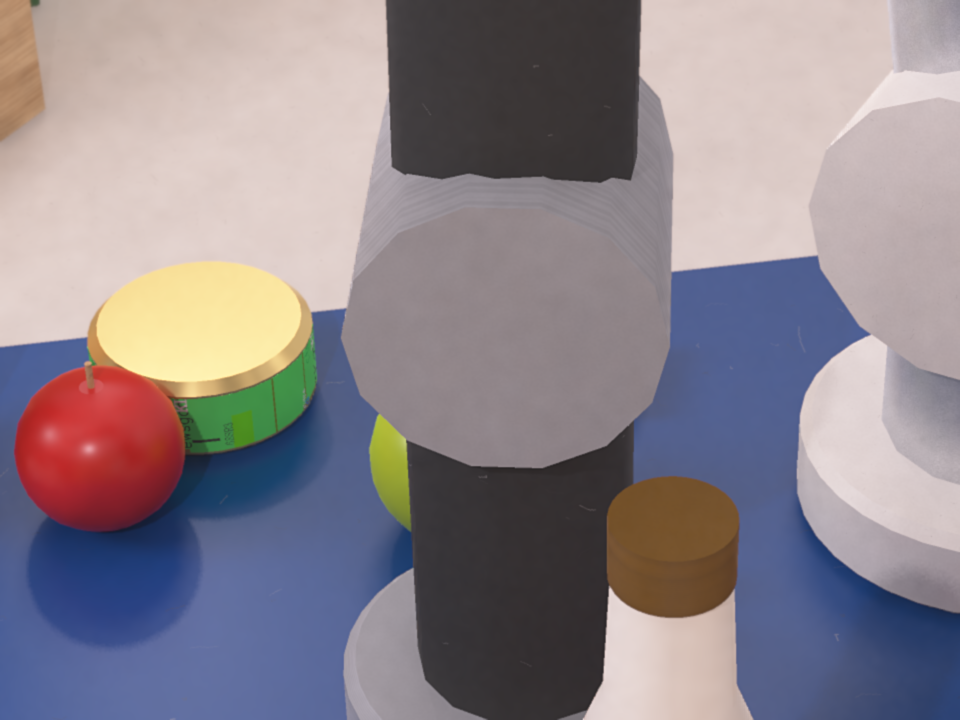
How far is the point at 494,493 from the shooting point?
779 millimetres

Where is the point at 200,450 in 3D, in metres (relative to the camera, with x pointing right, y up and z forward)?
(-0.104, -0.034, 0.994)

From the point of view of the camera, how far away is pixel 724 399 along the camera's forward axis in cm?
102.0

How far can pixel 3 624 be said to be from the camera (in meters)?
0.930

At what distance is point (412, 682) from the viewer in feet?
2.791

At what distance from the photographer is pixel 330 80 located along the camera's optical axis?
100.96 inches

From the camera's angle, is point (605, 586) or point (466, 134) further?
point (605, 586)

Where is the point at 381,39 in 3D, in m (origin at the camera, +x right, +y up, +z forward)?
(-0.096, 0.313, 2.624)

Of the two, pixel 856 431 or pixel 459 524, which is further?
pixel 856 431

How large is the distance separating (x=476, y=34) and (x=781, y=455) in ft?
1.131

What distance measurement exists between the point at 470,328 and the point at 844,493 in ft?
0.791

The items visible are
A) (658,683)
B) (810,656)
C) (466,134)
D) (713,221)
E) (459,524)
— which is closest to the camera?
(658,683)

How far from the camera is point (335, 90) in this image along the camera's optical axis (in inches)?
100.37

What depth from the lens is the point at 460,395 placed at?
0.740 metres

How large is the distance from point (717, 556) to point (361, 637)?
0.939ft

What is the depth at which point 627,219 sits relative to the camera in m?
0.722

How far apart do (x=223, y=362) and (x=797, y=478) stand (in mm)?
214

